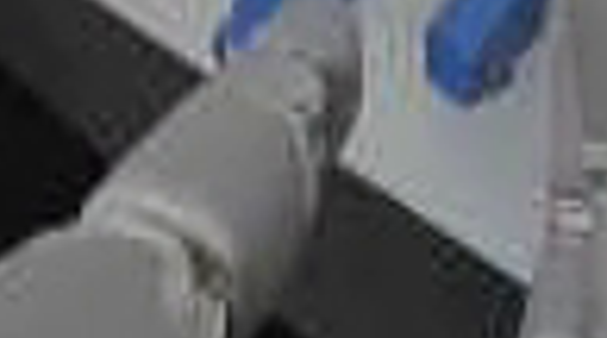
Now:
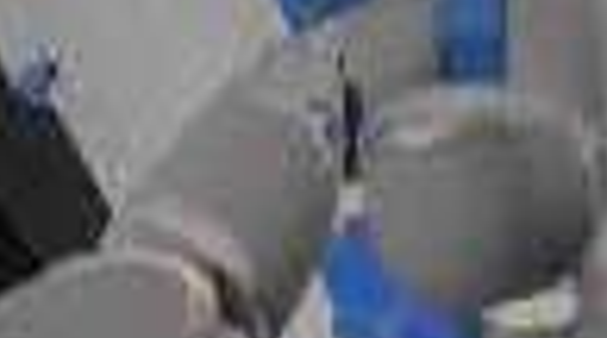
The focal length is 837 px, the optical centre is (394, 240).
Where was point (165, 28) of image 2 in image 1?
out of view
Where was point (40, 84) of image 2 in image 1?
out of view
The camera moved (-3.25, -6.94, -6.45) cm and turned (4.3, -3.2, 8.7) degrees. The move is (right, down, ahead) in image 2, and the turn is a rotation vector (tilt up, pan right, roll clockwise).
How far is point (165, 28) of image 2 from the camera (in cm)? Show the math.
In image 1: out of view, so can't triangulate
Estimated depth: about 25.0 cm
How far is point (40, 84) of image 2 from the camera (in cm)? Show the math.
In image 1: out of view, so can't triangulate
Estimated depth: about 31.2 cm
